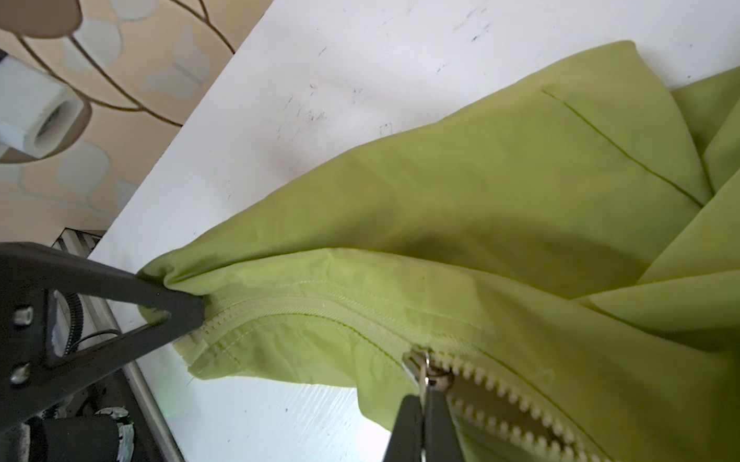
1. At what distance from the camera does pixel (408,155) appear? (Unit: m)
roughly 0.245 m
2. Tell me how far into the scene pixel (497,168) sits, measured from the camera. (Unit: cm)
roughly 22.3 cm
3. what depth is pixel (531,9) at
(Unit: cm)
roughly 28.4 cm
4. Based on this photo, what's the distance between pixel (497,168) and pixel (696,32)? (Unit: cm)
roughly 17.3 cm
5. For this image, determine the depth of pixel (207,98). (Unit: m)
roughly 0.486 m
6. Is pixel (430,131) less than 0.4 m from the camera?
yes
